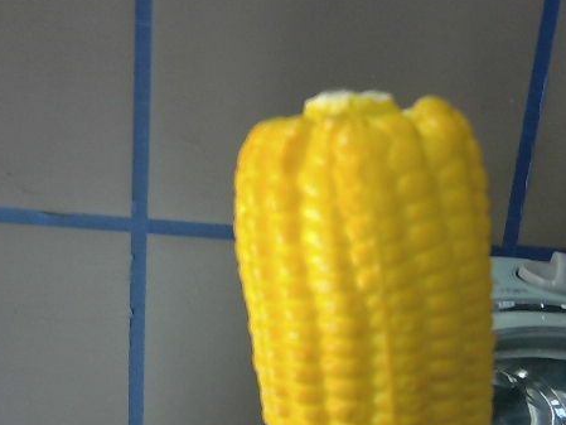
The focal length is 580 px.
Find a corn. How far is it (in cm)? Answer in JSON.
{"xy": [361, 204], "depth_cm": 10.4}
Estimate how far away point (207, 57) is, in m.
0.349
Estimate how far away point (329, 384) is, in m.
0.114
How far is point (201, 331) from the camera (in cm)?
39.2
